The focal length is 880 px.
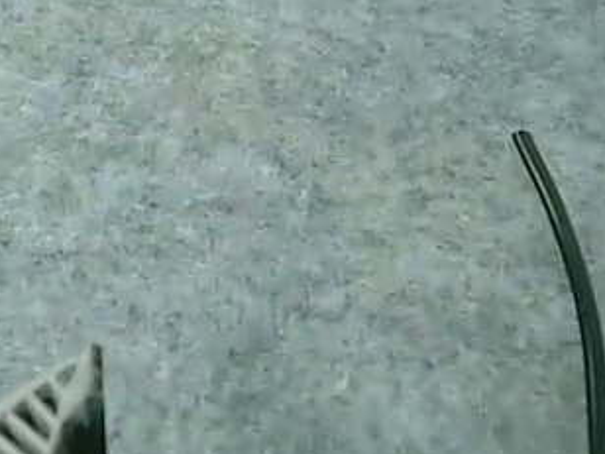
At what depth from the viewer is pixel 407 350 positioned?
217 millimetres

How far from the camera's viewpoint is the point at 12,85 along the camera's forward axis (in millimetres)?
245

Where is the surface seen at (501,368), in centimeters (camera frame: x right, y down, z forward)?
(4.7, 3.3, 21.7)

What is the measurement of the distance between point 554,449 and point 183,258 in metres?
0.10

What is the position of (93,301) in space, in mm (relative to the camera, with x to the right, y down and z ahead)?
(-52, 19, 215)

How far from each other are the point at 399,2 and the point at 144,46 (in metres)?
0.08

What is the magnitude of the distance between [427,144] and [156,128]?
0.244 ft

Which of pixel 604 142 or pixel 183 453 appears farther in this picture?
pixel 604 142

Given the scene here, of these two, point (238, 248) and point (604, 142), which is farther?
point (604, 142)

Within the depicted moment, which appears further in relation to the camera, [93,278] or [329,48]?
[329,48]

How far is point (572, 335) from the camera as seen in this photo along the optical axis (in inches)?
8.79

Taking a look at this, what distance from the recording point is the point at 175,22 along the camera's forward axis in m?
0.26

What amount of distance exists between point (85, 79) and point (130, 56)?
0.01 metres

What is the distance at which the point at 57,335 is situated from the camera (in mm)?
210

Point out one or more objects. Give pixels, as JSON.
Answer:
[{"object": "black cord", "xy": [588, 313]}]

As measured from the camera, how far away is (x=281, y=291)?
0.22 meters

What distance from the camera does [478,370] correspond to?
0.22 m

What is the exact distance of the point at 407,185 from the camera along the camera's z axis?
0.24 meters
